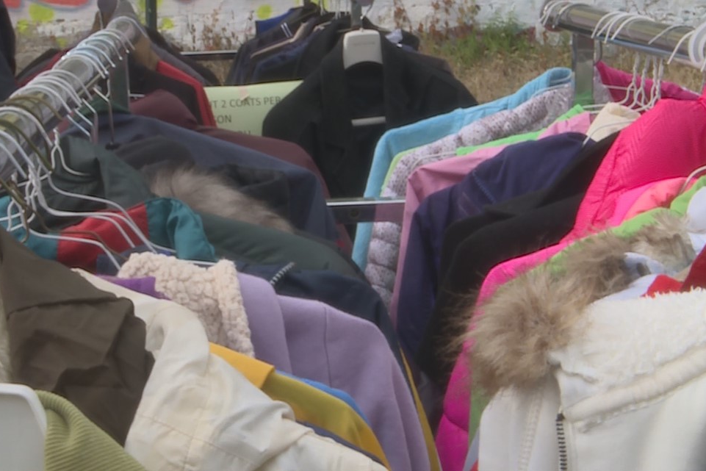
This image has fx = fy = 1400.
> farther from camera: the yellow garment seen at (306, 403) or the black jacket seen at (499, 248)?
the black jacket
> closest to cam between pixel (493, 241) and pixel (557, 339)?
pixel (557, 339)
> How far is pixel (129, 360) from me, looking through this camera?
147 cm
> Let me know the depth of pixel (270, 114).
299 cm
